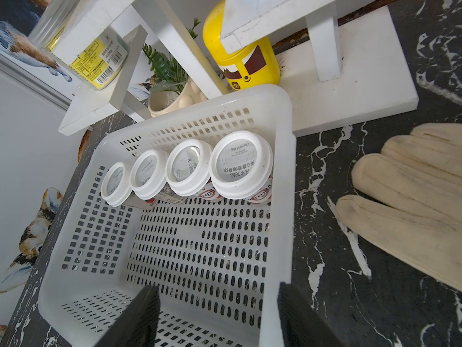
**Question:** If the yogurt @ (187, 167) were pulled directly toward the cream glove, would it move to the left or right in the image?
**Answer:** right

**Question:** Scanning the image like a line of Arabic text, which would you come to first, the cream glove or the yogurt?
**Answer:** the cream glove

**Question:** When a scanner sweeps this picture from top to bottom, does it reach the yogurt later than the yellow bottle @ (249, 67)?
**Answer:** yes

**Question:** Sweeping your gaze up the frame from its lower edge, which would you notice first, the yogurt or the yellow bottle @ (249, 67)?
**Answer:** the yogurt

